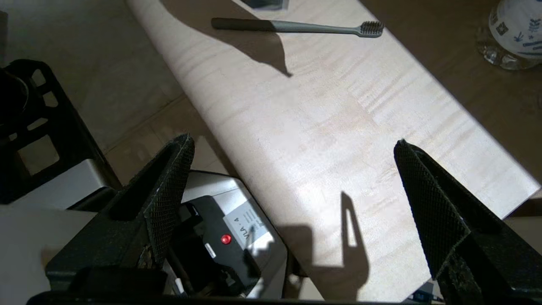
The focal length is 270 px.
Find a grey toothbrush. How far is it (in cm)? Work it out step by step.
Location: (369, 30)
Edge pixels: (211, 25), (382, 29)
Apparent size = sqrt((382 - 211)^2 + (29 - 25)^2) = 171 px
True size ≈ 18.0 cm
Depth = focal length * true size / apparent size = 270 * 18.0 / 171 = 28.4 cm
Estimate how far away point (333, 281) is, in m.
0.233
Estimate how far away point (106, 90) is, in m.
1.190
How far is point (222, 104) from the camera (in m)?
0.275
